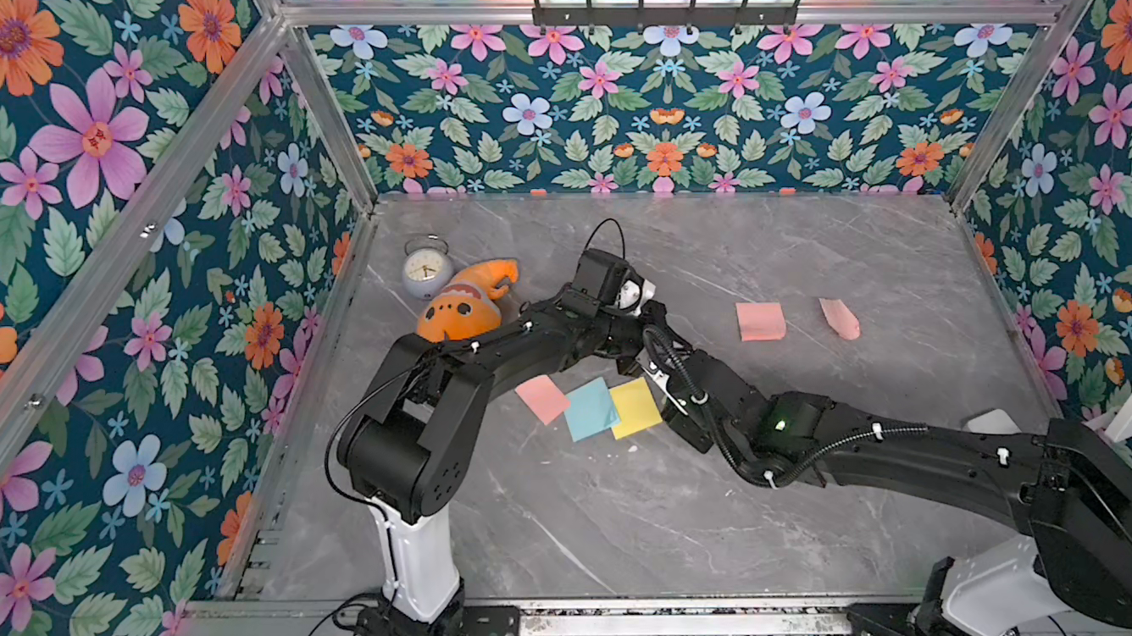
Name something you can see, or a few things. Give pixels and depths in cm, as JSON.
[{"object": "small white alarm clock", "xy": [429, 269], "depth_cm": 106.5}]
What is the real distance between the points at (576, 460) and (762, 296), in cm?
42.3
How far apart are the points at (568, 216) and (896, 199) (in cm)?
65.2
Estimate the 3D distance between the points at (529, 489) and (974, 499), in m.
0.588
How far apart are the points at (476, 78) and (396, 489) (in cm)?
75.0
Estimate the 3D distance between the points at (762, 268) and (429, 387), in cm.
71.4
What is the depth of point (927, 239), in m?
1.166
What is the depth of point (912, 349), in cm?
101.9
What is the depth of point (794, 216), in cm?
120.0
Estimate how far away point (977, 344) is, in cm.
101.9
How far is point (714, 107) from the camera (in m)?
1.113
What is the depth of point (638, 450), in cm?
90.4
